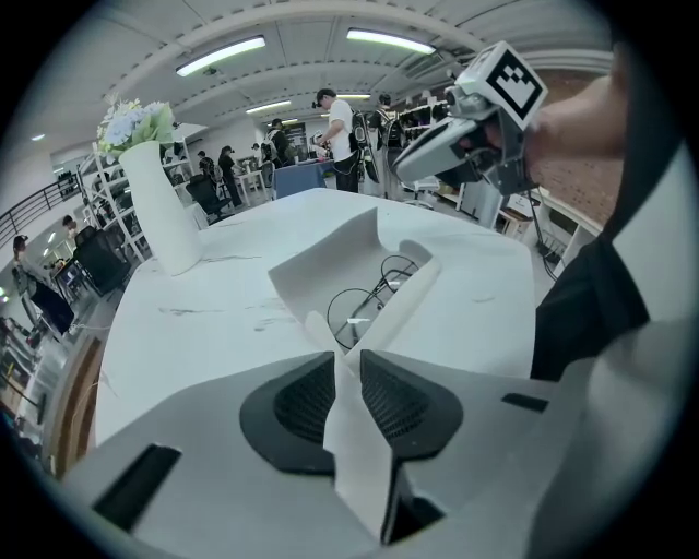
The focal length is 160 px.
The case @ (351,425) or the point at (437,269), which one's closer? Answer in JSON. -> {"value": "case @ (351,425)"}
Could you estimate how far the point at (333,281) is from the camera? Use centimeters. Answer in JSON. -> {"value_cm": 17.7}
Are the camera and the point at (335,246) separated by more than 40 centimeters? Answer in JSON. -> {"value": false}
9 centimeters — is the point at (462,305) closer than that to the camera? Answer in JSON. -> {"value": false}
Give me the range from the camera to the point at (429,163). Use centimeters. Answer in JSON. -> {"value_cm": 13.6}
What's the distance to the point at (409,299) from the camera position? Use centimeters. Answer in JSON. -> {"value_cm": 15.2}
